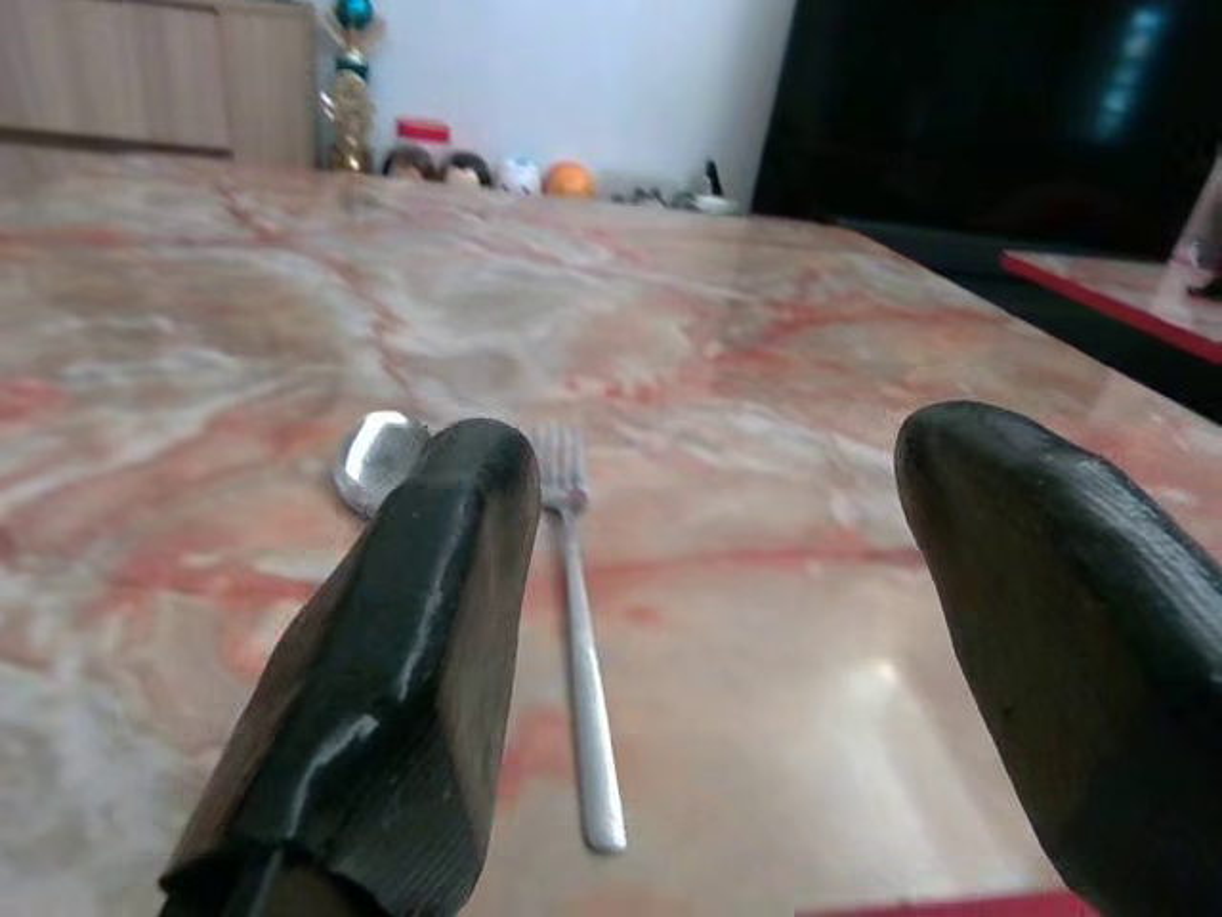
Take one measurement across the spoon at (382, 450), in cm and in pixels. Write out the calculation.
Actual size ≈ 4.1 cm
Edge pixels: (342, 496), (410, 420)
Apparent size = √((410 − 342)² + (496 − 420)²) = 102 px
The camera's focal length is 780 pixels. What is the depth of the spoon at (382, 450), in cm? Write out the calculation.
Distance = focal length × actual size ÷ apparent size = 780 × 4.1 ÷ 102 = 31.4 cm
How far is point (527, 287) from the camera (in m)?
0.58
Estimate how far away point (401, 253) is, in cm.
61.6
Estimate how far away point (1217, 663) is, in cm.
5.5
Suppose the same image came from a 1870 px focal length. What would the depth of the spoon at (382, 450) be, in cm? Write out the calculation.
Distance = focal length × actual size ÷ apparent size = 1870 × 4.1 ÷ 102 = 75.2 cm
